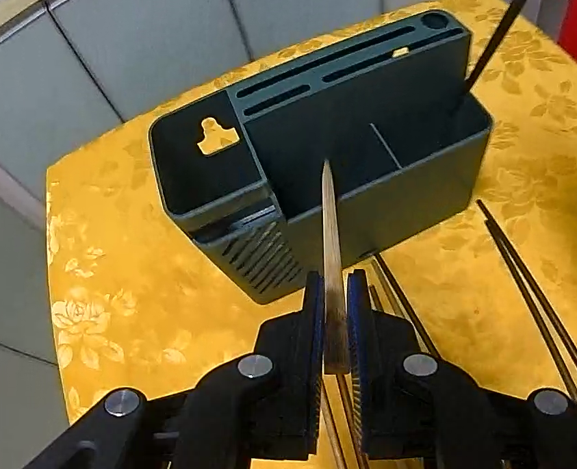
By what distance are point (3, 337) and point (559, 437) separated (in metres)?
1.038

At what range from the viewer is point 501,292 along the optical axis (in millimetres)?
310

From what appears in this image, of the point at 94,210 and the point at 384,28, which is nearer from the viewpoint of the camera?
the point at 384,28

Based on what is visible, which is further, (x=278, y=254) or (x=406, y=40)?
(x=278, y=254)

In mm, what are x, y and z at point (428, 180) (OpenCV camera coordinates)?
(94, -35, 271)

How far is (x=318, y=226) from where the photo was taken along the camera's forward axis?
267 millimetres

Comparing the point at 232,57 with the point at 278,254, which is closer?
the point at 278,254

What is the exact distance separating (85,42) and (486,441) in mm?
956

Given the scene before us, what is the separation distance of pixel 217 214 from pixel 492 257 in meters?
0.234

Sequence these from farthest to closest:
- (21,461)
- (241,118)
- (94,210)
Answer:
(21,461)
(94,210)
(241,118)

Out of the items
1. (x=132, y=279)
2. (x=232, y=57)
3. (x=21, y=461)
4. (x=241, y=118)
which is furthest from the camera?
(x=232, y=57)

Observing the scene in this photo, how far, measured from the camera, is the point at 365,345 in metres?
0.089

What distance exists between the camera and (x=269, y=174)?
0.276 meters

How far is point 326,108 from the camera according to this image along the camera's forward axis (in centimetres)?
24.2

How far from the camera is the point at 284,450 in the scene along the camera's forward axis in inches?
2.71

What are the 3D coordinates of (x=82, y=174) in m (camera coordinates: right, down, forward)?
(-0.253, -0.065, 0.469)

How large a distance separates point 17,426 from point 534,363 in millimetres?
916

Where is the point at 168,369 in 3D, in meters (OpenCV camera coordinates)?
(-0.105, 0.118, 0.345)

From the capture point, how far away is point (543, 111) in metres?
0.369

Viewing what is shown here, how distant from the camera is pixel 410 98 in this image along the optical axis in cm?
26.1

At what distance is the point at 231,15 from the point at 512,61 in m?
0.670

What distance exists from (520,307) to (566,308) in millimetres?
42

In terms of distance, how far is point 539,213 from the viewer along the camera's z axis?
0.328 m
